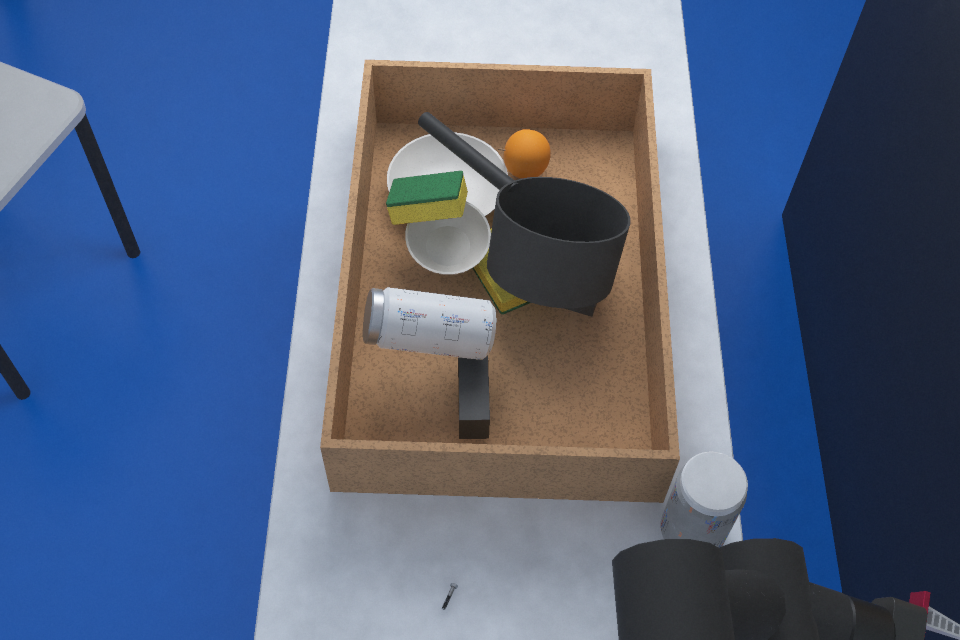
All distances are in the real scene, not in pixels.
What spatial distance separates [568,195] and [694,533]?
480 millimetres

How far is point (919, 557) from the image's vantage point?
67.18 inches

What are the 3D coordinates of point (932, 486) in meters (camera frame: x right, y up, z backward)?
(0.663, -0.244, -1.665)

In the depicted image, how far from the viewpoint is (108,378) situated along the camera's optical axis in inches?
89.15

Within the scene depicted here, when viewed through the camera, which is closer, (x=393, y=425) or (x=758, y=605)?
(x=758, y=605)

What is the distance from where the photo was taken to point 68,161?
2564 mm

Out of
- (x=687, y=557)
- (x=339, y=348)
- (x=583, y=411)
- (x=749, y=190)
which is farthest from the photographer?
(x=749, y=190)

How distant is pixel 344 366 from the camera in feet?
4.512

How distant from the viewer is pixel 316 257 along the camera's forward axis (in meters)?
1.548

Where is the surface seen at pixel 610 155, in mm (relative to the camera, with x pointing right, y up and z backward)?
(190, 239, -1652)

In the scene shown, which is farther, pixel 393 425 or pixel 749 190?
pixel 749 190

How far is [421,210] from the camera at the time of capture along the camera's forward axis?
1457 millimetres

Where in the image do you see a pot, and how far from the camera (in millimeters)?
(553, 216), 1513 millimeters

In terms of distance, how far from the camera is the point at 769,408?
2.255 metres

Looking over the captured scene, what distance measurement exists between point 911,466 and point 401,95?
95.6 centimetres

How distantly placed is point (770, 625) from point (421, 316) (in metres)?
0.557

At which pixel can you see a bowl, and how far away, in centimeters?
(450, 242), 152.0 centimeters

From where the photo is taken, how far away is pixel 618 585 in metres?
0.880

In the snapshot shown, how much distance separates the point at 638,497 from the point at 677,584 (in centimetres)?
50.7
